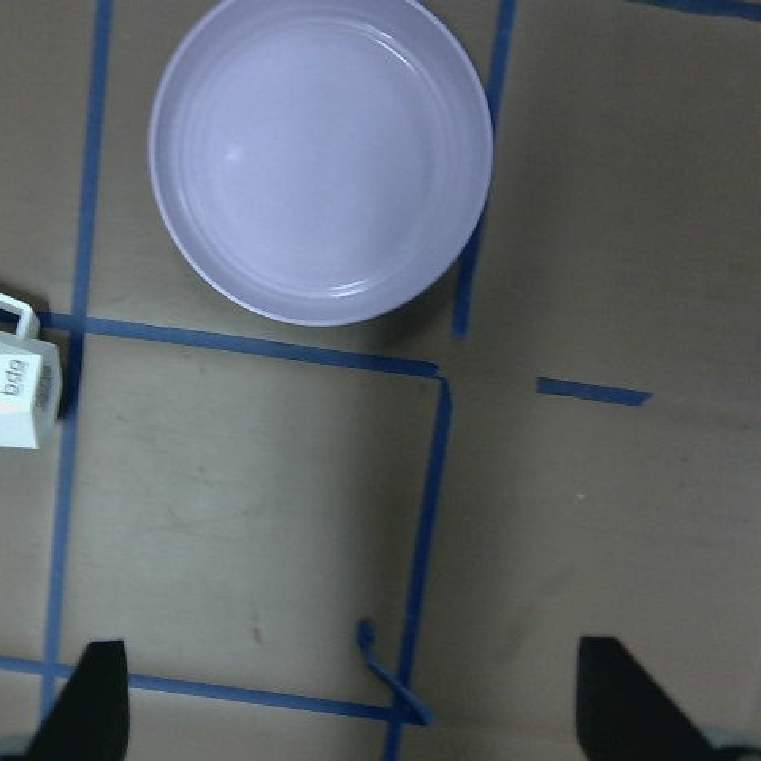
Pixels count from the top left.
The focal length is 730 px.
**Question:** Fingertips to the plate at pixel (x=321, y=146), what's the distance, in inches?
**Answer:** 13.7

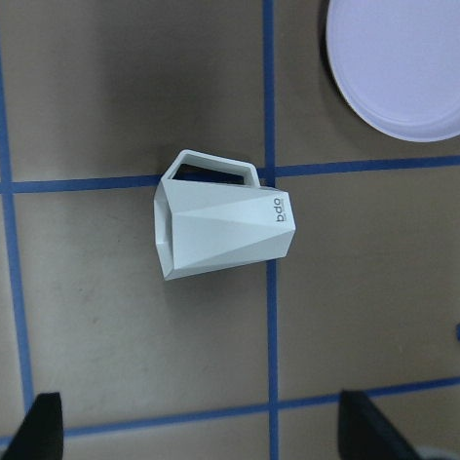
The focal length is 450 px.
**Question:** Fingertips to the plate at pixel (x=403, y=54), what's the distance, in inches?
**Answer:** 15.8

